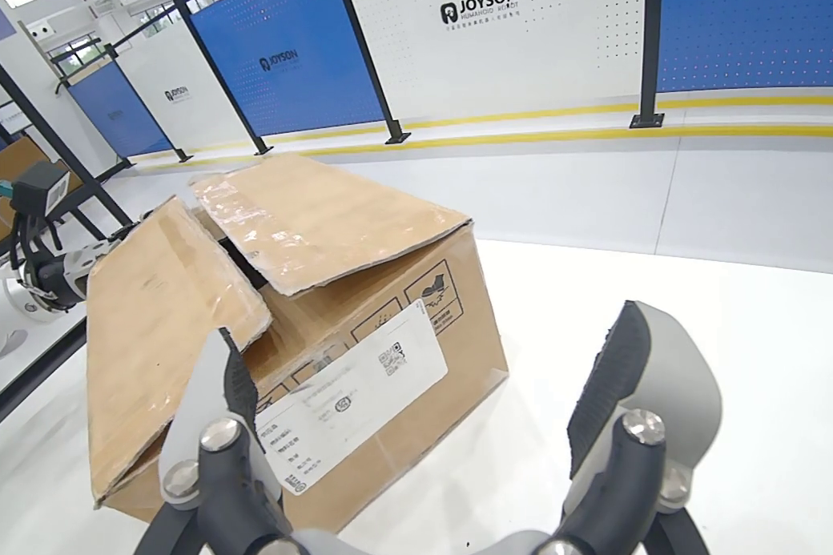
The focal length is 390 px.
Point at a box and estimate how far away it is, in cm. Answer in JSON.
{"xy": [351, 255], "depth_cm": 22.1}
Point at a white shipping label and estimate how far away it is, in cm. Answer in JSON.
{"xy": [362, 390], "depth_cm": 24.0}
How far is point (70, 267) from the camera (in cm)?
39.6
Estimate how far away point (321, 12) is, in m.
2.135
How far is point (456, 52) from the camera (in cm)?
204.6
